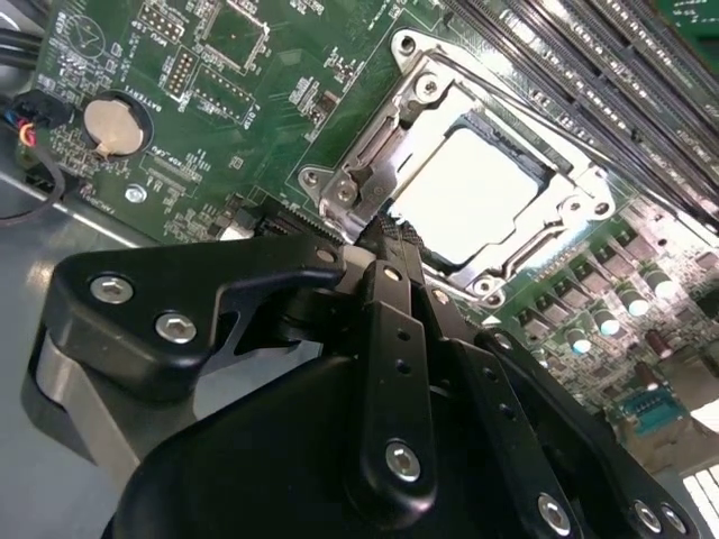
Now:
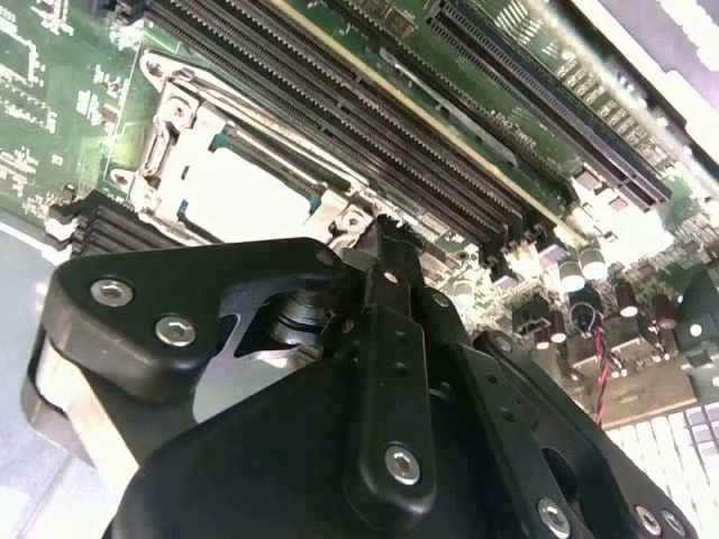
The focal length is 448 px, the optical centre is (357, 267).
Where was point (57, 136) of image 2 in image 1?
[249, 133]
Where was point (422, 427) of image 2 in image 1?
on the gripper
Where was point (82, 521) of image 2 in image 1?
out of view
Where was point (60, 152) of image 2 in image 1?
[244, 152]
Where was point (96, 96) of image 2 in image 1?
[318, 82]
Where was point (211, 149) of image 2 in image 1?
[448, 132]
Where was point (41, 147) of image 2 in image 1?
[222, 148]
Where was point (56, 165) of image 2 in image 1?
[232, 169]
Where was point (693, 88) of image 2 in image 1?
out of view
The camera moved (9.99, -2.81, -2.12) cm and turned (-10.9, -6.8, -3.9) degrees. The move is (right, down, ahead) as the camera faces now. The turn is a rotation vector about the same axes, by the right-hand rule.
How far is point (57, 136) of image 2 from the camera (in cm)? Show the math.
Same point in image 1: (249, 133)
Lens distortion: small
Without the rotation = (249, 133) rotated by (10.9, 6.8, 3.9) degrees = (311, 31)
Parallax in x = 311 - 57 = 254 px
Pixels from centre = 311 - 357 = -46 px
Depth = (focal length * move right - pixels from centre * move ahead) / parallax = (448 * 9.99 - (-46) * (-2.12)) / 254 = (4475.52 - 97.52) / 254 = 4378 / 254 = 17.2 cm
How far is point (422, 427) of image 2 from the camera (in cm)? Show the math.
Same point in image 1: it moves with the camera, so can't triangulate
Depth by eye: about 7.0 cm
